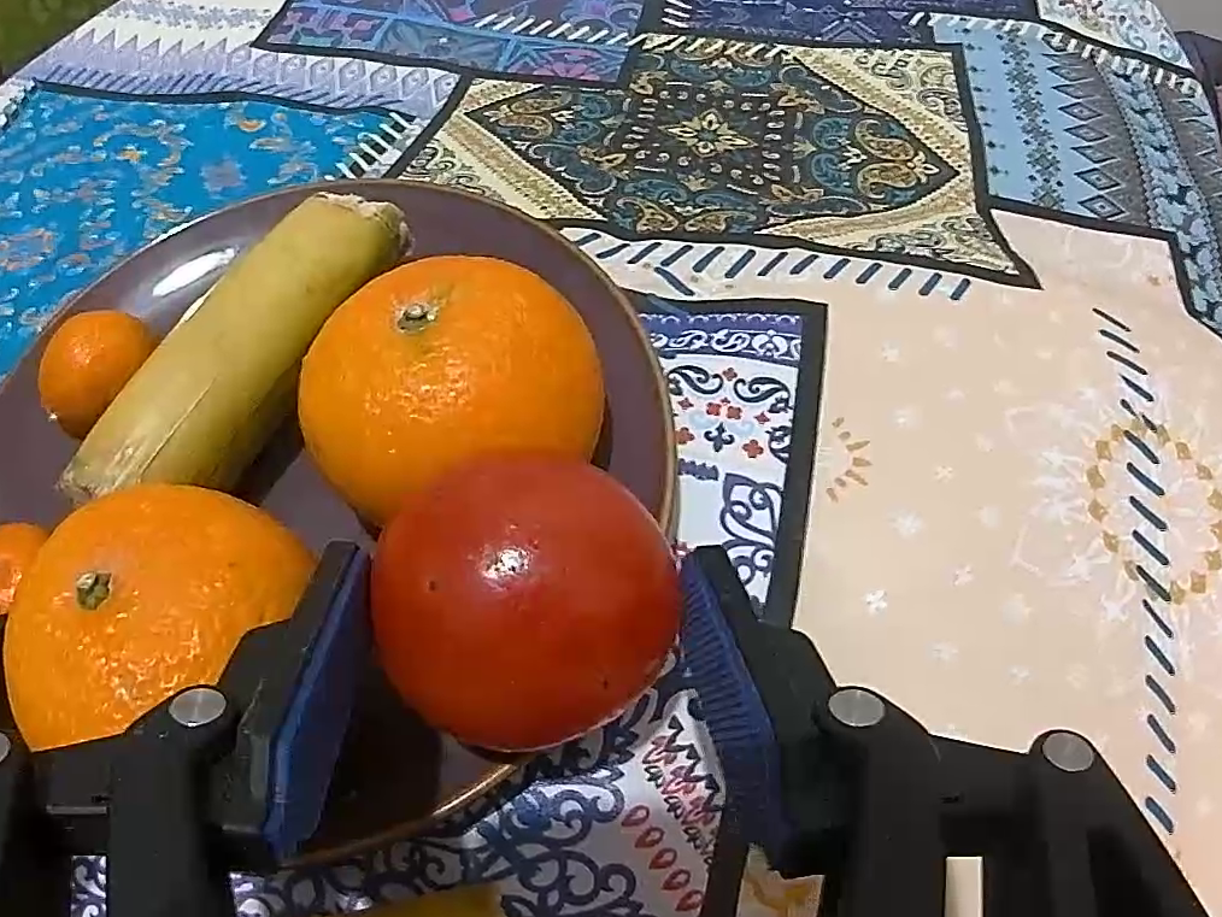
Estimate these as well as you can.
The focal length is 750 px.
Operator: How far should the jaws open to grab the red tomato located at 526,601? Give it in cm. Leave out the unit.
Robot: 4.6
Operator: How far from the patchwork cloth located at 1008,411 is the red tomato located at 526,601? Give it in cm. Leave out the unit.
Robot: 15.0
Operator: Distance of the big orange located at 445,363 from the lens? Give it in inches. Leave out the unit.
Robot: 5.5
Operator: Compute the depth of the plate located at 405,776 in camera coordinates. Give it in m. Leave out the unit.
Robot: 0.120
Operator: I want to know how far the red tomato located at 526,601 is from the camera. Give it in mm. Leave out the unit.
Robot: 98
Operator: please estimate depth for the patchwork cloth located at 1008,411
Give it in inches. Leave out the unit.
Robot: 6.7
